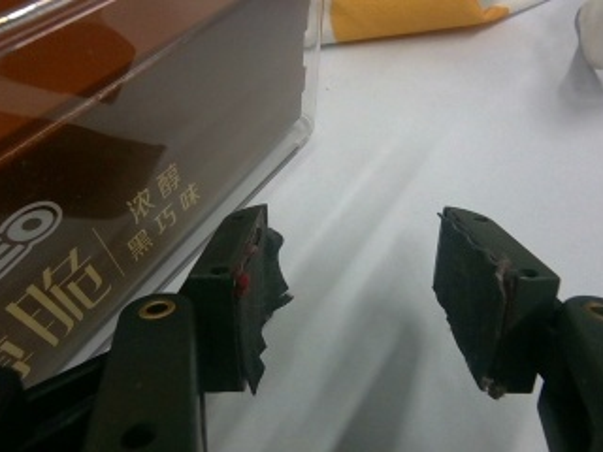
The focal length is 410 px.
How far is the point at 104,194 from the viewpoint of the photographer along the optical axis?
8.6cm

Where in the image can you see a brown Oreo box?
(59, 189)

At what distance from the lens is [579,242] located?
0.441 feet

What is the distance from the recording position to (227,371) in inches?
2.94

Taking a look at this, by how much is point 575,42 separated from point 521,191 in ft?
0.376

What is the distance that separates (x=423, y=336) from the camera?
0.115m

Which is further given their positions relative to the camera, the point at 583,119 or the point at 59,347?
the point at 583,119

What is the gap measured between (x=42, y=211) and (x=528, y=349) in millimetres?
89

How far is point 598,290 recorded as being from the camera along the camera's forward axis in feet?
0.407

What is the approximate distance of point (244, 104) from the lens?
11.4 centimetres

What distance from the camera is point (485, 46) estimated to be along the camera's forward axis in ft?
0.643

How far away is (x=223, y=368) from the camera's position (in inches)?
2.93

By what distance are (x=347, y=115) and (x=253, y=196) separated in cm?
5.5

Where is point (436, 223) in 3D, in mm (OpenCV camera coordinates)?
(46, -1, 137)

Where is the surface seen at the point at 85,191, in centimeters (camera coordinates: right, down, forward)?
(-4.2, -0.7, 8.1)

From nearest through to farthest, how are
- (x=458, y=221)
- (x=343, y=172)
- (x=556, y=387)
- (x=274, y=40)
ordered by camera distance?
(x=556, y=387)
(x=458, y=221)
(x=274, y=40)
(x=343, y=172)

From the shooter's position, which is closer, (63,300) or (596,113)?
(63,300)

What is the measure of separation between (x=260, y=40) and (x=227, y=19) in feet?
0.051
